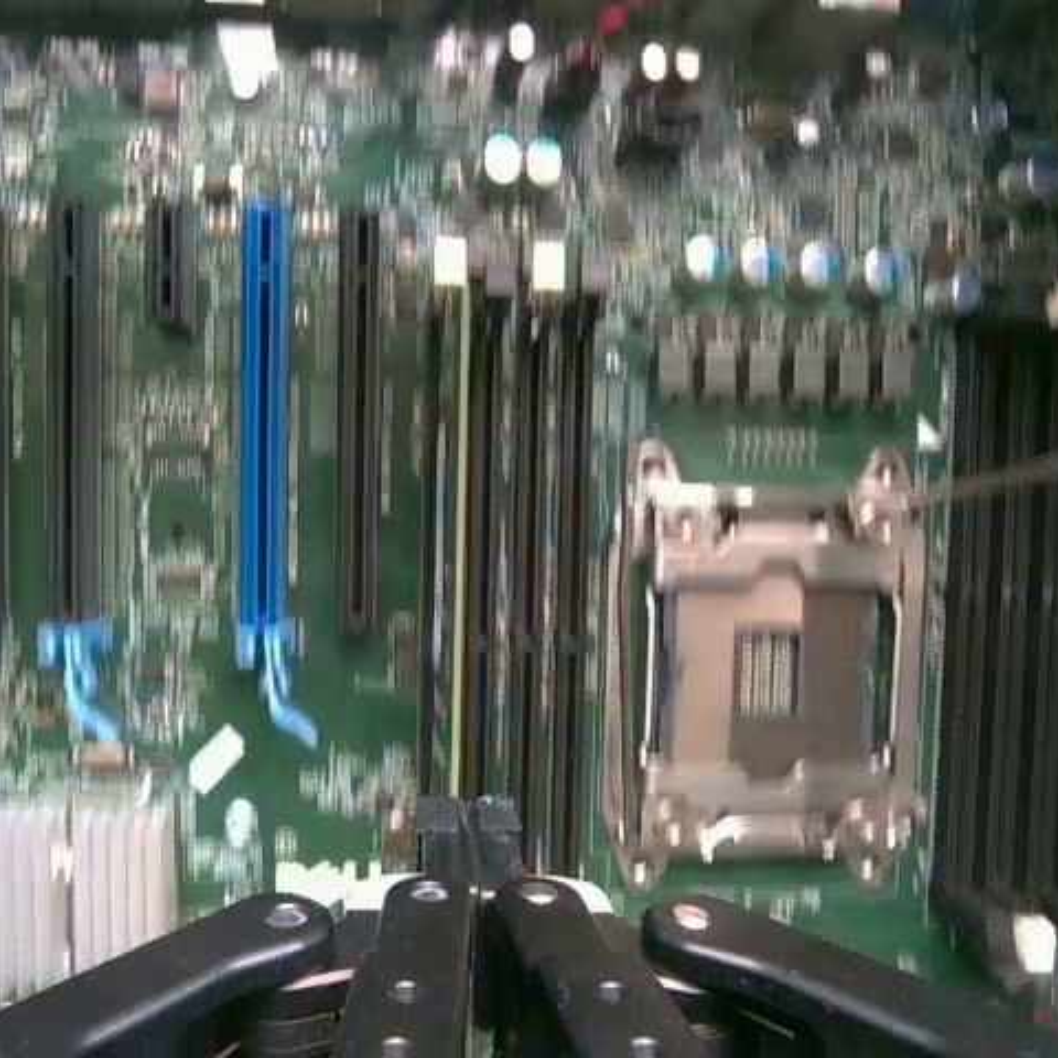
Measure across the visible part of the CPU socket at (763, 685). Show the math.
Physical span: about 8.6 cm
Endpoints: (762, 859), (765, 489)
Span in the image = sqrt((765 - 762)^2 + (859 - 489)^2) = 370 px
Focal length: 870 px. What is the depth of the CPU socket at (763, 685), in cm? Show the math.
Depth = focal length * physical span / span in the image = 870 * 8.6 / 370 = 20.2 cm
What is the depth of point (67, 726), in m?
0.193
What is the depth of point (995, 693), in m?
0.204
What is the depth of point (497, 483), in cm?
19.3
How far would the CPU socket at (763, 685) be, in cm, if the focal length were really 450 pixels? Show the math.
Depth = focal length * physical span / span in the image = 450 * 8.6 / 370 = 10.5 cm
